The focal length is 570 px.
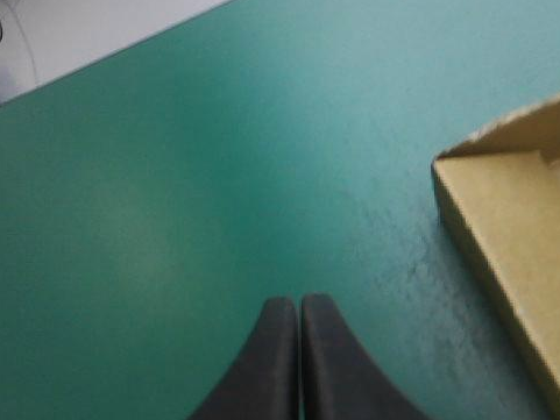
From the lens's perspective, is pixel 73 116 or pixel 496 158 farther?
pixel 73 116

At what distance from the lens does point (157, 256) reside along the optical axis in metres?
0.49

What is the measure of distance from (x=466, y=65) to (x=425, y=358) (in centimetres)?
23.6

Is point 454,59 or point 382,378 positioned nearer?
point 382,378

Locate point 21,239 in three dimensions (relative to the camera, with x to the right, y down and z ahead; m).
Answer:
(-0.234, 0.026, 0.533)

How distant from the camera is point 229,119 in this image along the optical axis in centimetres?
51.5

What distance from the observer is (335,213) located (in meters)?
0.46

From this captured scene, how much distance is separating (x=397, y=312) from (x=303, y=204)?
0.11 metres

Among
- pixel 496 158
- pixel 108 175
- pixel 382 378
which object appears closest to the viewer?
pixel 382 378

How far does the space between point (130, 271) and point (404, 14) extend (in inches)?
12.77

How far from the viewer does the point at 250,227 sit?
0.47m

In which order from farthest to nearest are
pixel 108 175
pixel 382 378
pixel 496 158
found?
pixel 108 175 → pixel 496 158 → pixel 382 378

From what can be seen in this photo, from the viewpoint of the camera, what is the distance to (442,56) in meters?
0.48

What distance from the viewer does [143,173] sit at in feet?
1.71

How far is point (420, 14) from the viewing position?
494mm

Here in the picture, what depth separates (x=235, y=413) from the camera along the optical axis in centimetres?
7.7

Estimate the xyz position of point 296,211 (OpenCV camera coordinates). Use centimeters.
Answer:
(1.3, 0.1, 46.8)

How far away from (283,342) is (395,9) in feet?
1.52

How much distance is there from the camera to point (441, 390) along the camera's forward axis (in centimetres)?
40.7

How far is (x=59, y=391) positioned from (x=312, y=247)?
233 millimetres

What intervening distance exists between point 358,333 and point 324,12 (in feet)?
0.95

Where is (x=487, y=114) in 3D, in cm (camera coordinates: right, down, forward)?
(16.3, -7.6, 45.0)

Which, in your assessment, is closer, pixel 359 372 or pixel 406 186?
pixel 359 372
